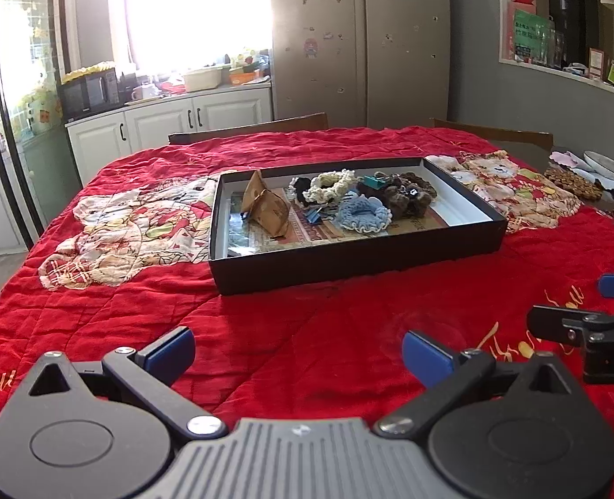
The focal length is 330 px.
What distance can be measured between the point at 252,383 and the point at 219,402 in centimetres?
2.8

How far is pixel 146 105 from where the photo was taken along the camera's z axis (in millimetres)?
1672

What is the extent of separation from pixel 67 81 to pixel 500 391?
2415mm

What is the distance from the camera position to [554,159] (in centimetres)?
68.0

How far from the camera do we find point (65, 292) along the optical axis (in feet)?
1.00

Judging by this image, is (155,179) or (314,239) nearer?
(314,239)

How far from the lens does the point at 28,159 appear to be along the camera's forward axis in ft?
4.76

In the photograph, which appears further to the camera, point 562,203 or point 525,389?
point 562,203

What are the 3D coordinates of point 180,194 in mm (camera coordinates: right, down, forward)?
(-207, -91, 504)

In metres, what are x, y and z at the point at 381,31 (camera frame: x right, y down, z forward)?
(0.366, -1.057, 1.310)

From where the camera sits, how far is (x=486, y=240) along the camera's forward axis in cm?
32.8

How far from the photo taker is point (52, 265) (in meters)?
0.34

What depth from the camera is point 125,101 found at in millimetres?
1696

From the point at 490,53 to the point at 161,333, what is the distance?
1.68 m

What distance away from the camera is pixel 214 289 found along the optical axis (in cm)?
31.0

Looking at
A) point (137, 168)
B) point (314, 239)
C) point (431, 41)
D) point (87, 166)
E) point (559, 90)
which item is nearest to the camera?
point (314, 239)

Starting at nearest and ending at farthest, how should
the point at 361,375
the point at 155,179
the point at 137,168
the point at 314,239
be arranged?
the point at 361,375 < the point at 314,239 < the point at 155,179 < the point at 137,168

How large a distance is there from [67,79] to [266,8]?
4.467ft

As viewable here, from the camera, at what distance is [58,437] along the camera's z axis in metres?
0.04

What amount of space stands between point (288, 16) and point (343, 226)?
1352 mm

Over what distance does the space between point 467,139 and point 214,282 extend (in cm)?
70.0

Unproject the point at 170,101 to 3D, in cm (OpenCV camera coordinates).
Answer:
(-80.6, -87.9, 168.8)

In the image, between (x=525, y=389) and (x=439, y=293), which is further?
(x=439, y=293)
